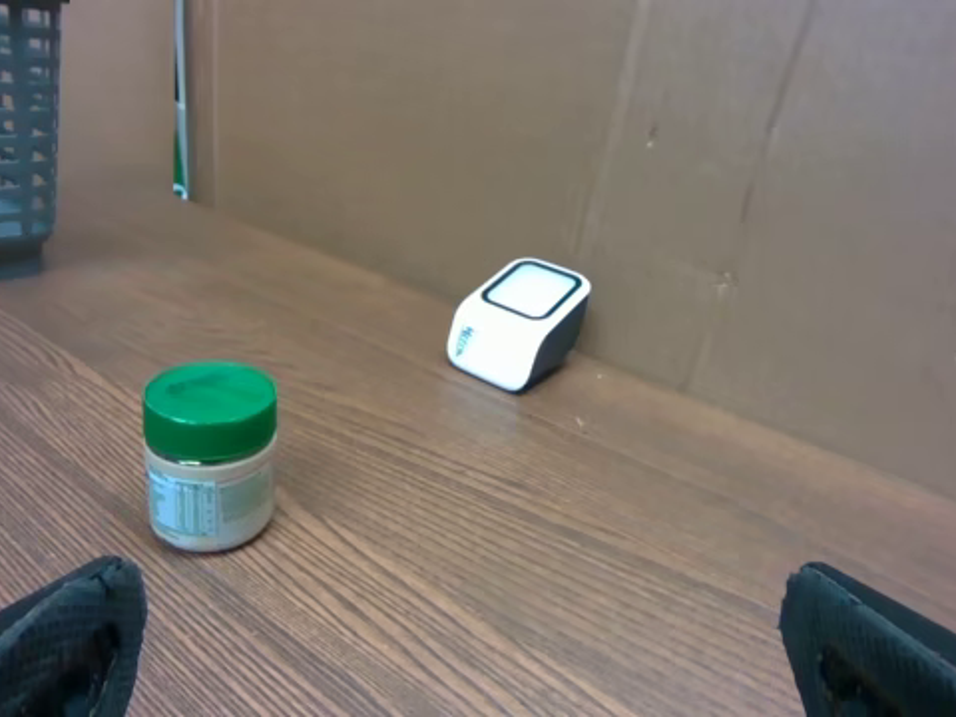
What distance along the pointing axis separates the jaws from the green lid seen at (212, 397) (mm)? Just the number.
219
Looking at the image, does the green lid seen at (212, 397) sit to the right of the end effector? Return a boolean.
False
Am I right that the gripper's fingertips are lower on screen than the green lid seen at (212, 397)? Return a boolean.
True
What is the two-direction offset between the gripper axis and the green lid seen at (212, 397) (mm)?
left: 138, down: 85
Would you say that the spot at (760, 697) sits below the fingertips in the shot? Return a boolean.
True
